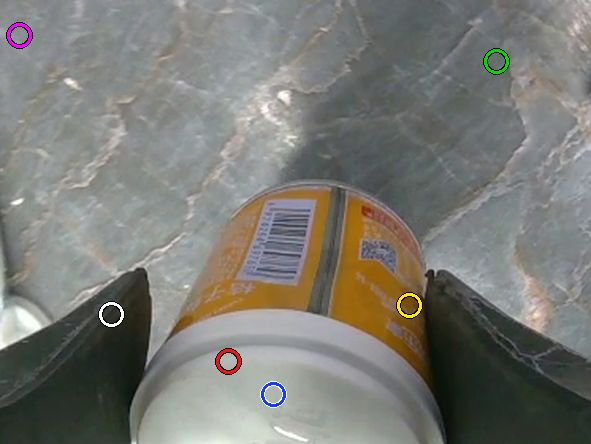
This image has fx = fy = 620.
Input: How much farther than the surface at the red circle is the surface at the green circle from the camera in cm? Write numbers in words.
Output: seven centimetres
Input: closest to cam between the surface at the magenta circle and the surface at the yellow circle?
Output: the surface at the yellow circle
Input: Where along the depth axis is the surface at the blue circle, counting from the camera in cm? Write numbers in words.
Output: eleven centimetres
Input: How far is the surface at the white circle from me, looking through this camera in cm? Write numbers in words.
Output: twelve centimetres
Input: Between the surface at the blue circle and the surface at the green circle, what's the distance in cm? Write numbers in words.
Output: twelve centimetres
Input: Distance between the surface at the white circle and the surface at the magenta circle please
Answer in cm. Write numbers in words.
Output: fifteen centimetres
